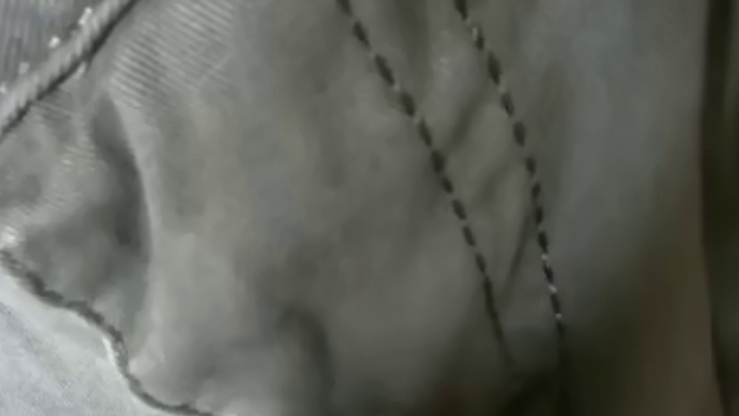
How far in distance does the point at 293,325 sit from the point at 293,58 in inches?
1.39

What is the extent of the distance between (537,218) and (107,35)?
2.14 inches

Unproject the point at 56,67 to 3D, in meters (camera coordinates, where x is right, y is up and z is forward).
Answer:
(-0.037, 0.017, 0.082)

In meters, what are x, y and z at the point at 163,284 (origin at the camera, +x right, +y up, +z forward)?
(-0.028, -0.010, 0.093)

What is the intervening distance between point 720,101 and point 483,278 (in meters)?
0.033

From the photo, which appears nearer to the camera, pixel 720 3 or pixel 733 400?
pixel 720 3

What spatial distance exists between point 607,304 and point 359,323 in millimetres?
31

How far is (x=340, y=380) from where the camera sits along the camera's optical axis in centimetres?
9.5

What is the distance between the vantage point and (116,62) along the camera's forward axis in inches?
3.16

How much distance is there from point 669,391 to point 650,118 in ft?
0.122

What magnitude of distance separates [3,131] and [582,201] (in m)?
0.072

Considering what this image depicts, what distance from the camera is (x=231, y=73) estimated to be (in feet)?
0.255

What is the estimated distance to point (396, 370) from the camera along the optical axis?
93 millimetres

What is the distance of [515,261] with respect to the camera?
0.086 metres

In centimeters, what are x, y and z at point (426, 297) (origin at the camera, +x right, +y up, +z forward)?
(0.7, -1.1, 8.8)

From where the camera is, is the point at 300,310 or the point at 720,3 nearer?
the point at 720,3

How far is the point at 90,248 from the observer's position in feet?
0.308

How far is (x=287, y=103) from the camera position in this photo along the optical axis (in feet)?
0.257

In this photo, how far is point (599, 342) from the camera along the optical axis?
89 millimetres

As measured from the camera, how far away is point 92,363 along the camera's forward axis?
0.109m
